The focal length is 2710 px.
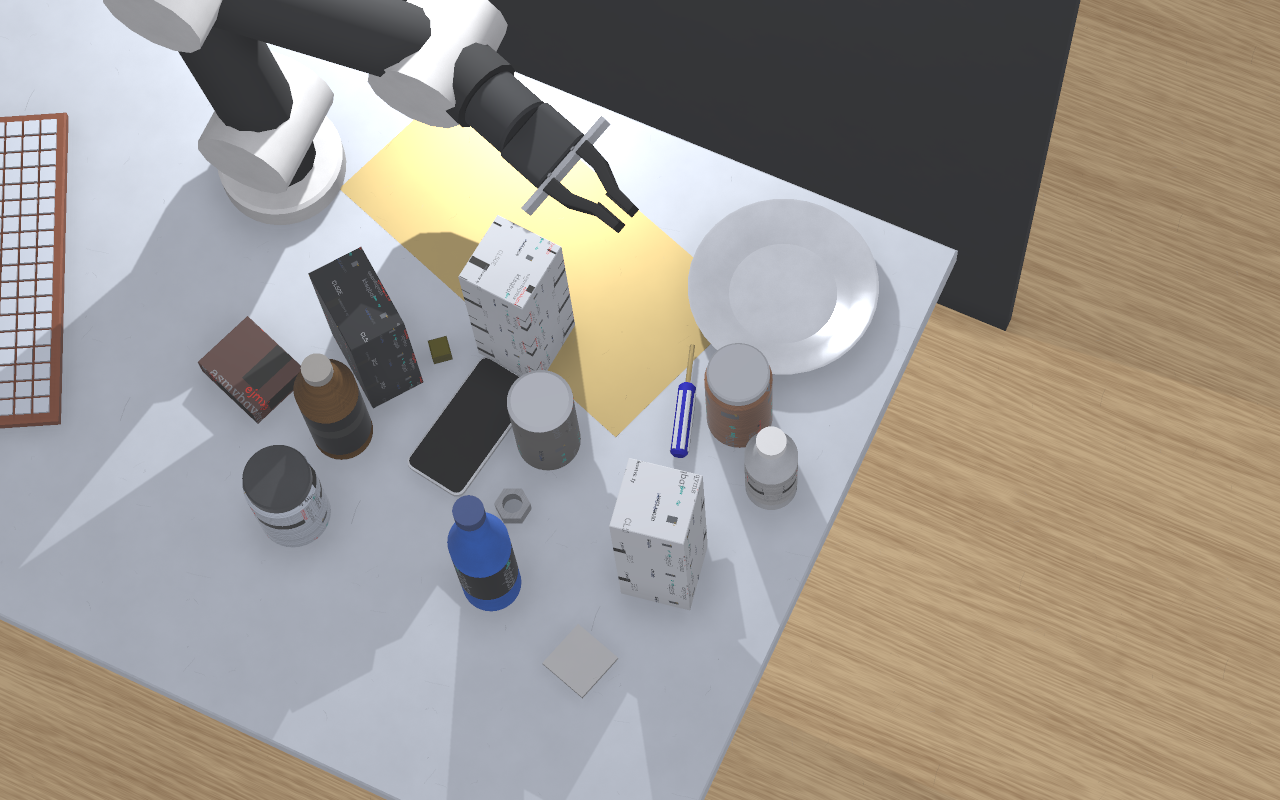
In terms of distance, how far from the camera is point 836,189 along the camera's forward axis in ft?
11.67

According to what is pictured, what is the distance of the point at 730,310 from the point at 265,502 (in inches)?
20.86

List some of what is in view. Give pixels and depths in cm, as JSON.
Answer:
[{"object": "nut", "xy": [508, 496], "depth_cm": 275.7}, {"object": "tile", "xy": [580, 661], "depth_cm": 269.9}]

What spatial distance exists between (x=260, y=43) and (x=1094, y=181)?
151.9cm

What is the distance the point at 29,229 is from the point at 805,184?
1123 mm

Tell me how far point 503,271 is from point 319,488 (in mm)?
289

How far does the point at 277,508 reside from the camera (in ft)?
8.70

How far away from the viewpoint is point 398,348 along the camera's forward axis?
8.897 feet

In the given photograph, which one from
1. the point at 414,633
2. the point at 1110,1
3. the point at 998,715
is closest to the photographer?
the point at 414,633

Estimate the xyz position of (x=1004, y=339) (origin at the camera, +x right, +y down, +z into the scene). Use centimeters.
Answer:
(50.1, -8.3, 371.9)

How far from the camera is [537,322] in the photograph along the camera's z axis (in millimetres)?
2695

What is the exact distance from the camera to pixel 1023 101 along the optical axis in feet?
10.21

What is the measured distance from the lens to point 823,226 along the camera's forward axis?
2.84 m

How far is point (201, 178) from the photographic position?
2914 millimetres

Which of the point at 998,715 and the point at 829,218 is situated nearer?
the point at 829,218

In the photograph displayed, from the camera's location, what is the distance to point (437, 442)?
2785 millimetres

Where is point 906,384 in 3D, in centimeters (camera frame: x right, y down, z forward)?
(36.4, -2.1, 370.2)

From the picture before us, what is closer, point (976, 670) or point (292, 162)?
point (292, 162)
